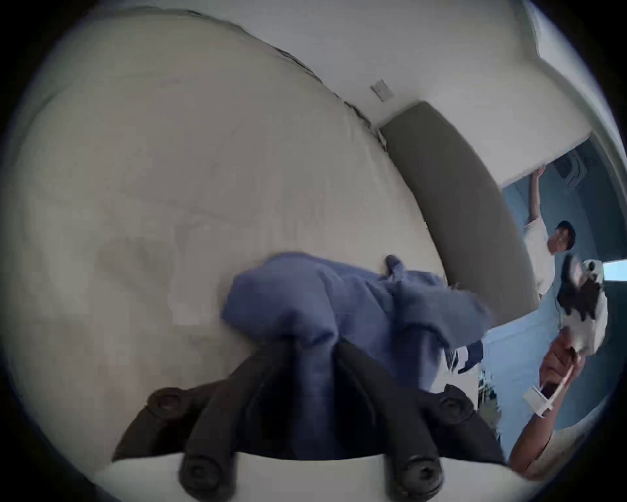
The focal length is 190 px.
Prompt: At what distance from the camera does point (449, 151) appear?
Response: 784 mm

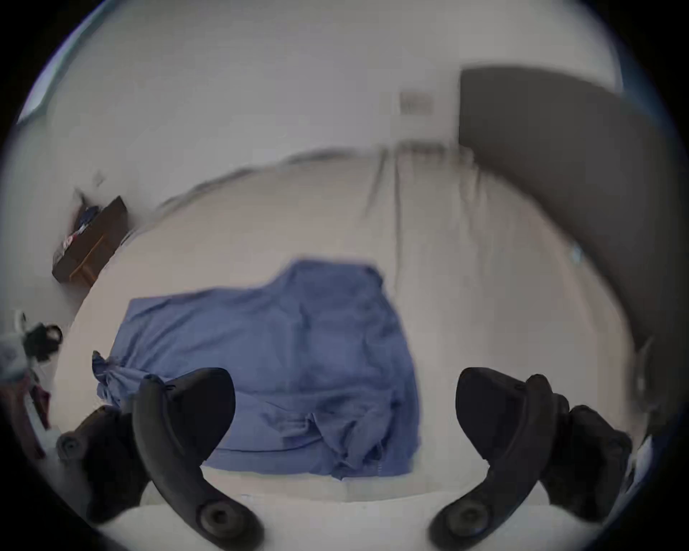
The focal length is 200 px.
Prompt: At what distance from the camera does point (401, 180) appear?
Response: 639 mm

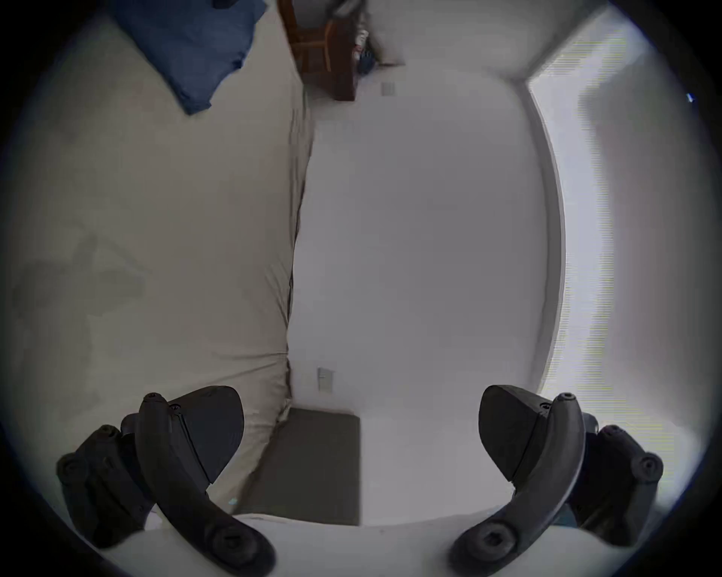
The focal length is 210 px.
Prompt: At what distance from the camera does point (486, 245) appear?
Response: 1219 mm

